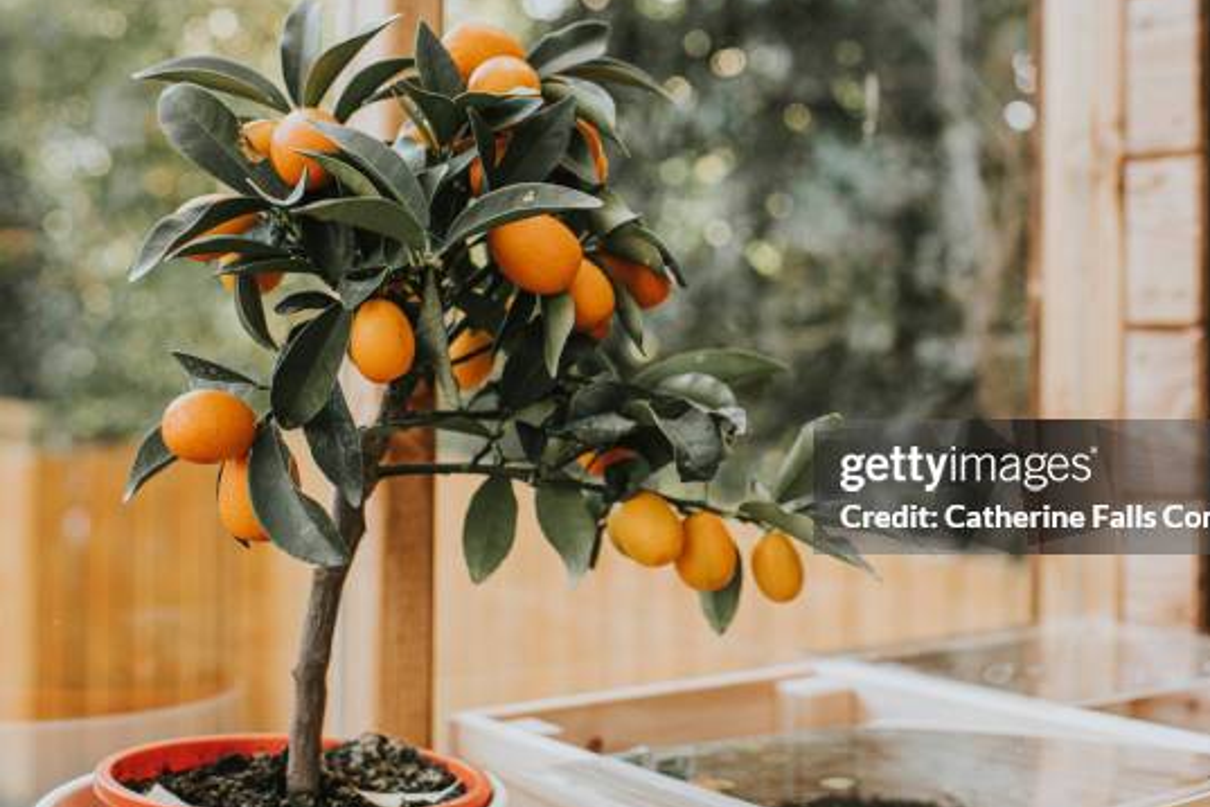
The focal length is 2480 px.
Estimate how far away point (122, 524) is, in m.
1.380
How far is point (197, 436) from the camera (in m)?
1.083
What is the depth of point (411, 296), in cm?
116.0
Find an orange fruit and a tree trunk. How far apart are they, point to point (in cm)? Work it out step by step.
Orange fruit: pixel (208, 427), depth ≈ 108.5 cm
Tree trunk: pixel (314, 679), depth ≈ 115.8 cm
Difference in the image plane ≈ 12.7 cm
Depth difference = 115.8 - 108.5 = 7.3 cm
Total distance = √(difference in the image plane² + depth difference²) = √(12.7² + 7.3²) = 14.6 cm
